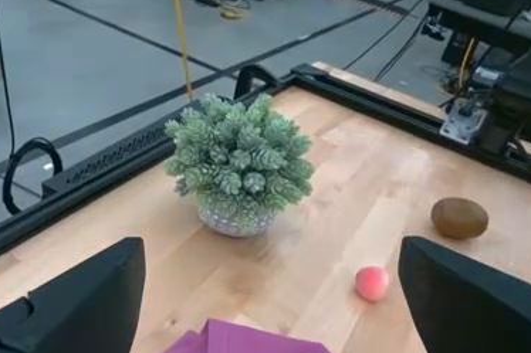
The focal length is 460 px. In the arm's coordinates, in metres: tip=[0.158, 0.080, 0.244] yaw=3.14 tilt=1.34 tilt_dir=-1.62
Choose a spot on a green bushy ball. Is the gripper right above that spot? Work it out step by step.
Green bushy ball: pixel (242, 166)
Spot straight below the gripper: below the picture
Offset right in the picture: about 0.025 m
Offset up in the picture: about 0.283 m
Picture right, in the arm's axes = (cos(yaw), sin(yaw)) = (cos(3.14), sin(3.14)) = (-1.000, 0.002)
Picture up, in the arm's axes = (-sin(yaw), cos(yaw)) = (-0.002, -1.000)
Move = offset right * picture right + offset up * picture up = 0.025 * (-1.000, 0.002) + 0.283 * (-0.002, -1.000) = (-0.026, -0.283) m
New position = tip + move = (0.158, 0.080) + (-0.026, -0.283) = (0.132, -0.203) m
Length of the move = sqrt((-0.026)^2 + (-0.283)^2) = 0.284 m
Lined up (within 0.02 m)? 0.284 >= 0.02, so no
